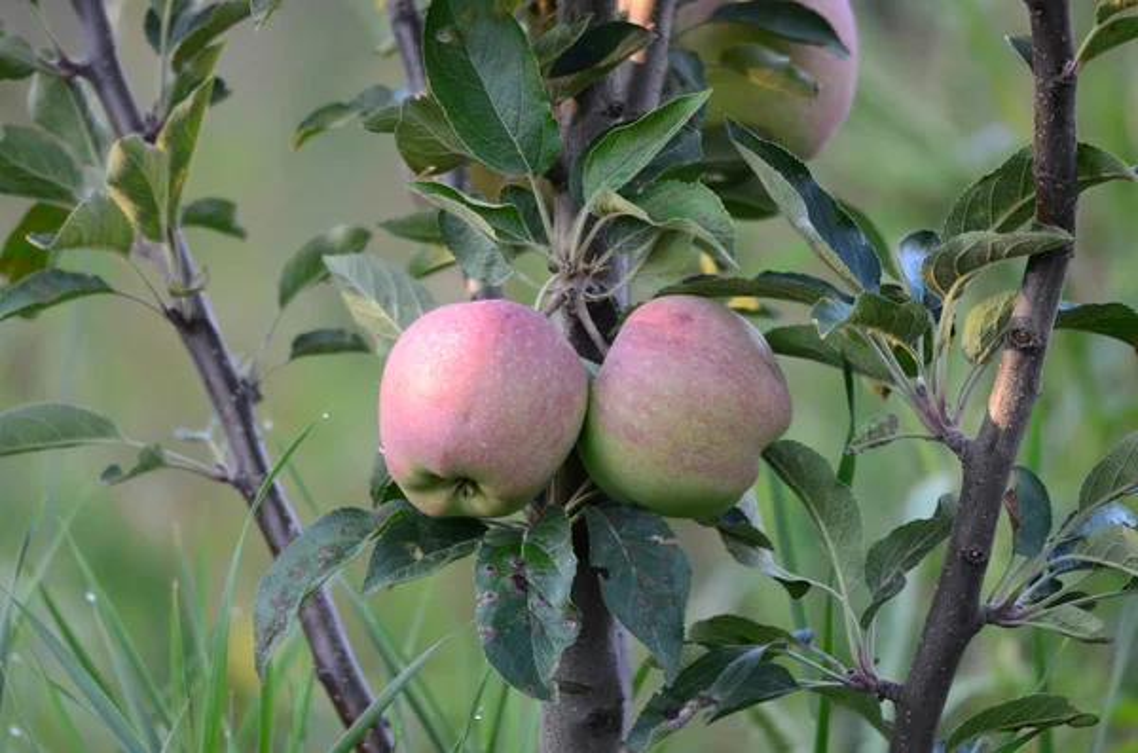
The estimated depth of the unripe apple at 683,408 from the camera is 0.682 m.
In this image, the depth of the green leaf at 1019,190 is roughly 0.696 m.
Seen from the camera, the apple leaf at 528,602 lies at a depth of 0.671 m.
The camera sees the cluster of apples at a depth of 0.675 m.
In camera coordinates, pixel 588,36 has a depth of 0.735 m.
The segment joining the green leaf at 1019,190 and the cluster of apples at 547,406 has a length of 0.177 m.
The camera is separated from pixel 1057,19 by 0.643 m.
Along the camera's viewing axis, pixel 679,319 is 0.698 m out.
